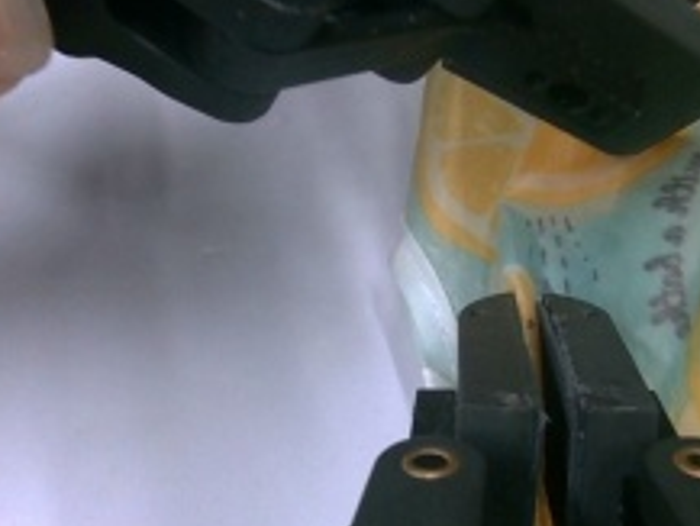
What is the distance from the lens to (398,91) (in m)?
0.162

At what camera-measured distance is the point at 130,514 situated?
136 mm

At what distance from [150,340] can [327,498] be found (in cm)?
5.5

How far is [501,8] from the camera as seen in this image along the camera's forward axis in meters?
0.078

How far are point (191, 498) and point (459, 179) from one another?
0.251 feet

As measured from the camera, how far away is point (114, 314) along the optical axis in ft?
0.531

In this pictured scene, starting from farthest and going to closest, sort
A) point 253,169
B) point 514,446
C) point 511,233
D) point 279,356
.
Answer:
point 253,169 > point 279,356 > point 511,233 > point 514,446

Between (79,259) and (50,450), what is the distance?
1.78 inches

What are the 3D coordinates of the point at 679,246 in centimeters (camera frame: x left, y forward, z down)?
(-4.6, 9.3, -0.2)

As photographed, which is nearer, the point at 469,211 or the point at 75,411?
the point at 469,211

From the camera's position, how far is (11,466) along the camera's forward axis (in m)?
0.152

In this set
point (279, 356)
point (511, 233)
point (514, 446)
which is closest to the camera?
point (514, 446)

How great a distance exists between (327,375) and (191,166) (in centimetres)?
6.8

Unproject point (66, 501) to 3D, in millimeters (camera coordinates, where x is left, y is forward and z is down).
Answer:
(54, 143, 46)

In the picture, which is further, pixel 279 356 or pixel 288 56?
pixel 279 356

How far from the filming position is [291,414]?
0.134m

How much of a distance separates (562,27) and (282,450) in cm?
8.8

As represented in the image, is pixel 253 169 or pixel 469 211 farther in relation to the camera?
pixel 253 169

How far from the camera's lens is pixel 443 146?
0.370 feet

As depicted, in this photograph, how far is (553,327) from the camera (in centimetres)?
8.1

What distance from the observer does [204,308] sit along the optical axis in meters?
0.154

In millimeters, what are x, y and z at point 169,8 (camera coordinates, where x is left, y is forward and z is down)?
(16, 71, -24)

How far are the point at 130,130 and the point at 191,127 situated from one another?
0.018 m
